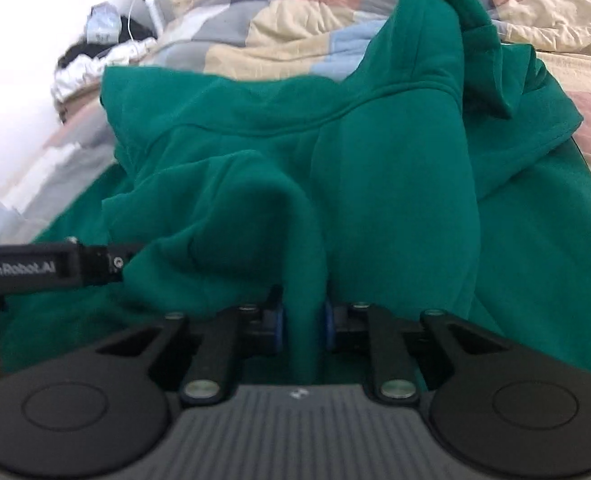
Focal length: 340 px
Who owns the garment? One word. Unknown
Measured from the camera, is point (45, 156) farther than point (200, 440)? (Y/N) Y
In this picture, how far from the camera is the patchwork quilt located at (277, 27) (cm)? about 64.4 cm
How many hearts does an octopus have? Three hearts
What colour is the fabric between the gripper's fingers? Dark green
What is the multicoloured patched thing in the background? It looks like a patchwork quilt.
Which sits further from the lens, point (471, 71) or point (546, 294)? point (471, 71)
